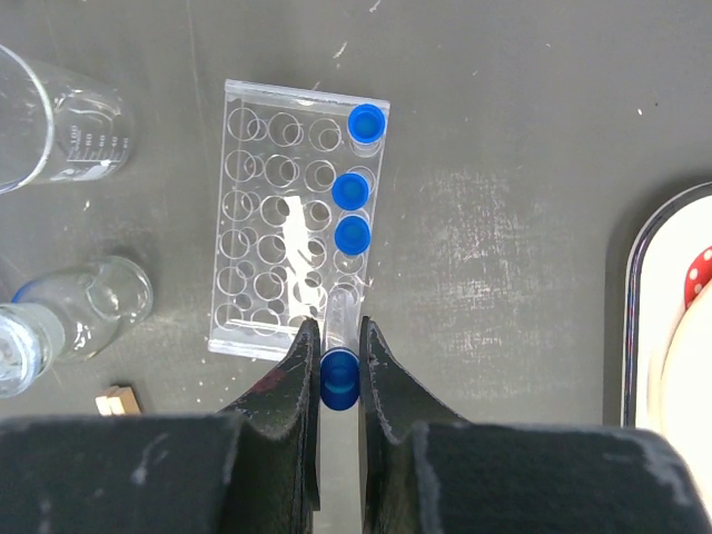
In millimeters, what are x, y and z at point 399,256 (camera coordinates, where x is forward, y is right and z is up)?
(246, 25, 8)

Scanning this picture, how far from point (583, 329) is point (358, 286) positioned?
5.26 inches

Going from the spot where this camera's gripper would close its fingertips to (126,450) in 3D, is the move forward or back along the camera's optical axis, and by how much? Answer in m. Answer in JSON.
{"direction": "back", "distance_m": 0.116}

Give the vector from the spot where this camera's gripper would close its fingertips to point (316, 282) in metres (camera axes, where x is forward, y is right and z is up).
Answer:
(0.091, -0.018, 0.014)

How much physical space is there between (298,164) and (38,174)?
0.115 metres

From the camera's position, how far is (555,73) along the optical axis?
0.221 m

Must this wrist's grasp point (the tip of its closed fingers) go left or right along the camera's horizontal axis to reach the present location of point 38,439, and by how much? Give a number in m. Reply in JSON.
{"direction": "left", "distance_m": 0.021}

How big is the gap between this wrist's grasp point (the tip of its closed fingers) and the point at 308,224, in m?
0.104

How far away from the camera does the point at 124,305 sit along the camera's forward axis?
228 mm

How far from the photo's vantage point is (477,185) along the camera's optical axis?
0.236m

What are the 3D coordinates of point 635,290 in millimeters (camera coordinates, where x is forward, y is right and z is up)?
(229, 148, -11)

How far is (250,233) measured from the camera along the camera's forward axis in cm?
24.2

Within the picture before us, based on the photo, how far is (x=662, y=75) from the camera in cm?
22.0

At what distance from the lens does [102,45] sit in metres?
0.226

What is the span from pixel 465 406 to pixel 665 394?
0.369ft

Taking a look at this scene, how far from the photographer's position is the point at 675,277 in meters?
0.236

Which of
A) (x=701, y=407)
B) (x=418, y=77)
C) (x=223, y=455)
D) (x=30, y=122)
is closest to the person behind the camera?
(x=223, y=455)

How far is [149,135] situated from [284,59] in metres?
0.084

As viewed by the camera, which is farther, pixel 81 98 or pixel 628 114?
pixel 628 114

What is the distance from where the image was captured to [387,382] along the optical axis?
3.64 inches

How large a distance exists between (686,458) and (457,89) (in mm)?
253

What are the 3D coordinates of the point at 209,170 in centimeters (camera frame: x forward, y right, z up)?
(23.9, -8.0, 5.5)

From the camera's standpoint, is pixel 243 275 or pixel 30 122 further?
pixel 243 275

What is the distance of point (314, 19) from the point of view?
0.220 meters

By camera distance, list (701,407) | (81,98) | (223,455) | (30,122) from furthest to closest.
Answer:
(701,407) > (81,98) > (30,122) > (223,455)

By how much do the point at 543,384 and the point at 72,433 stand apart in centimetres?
27.0
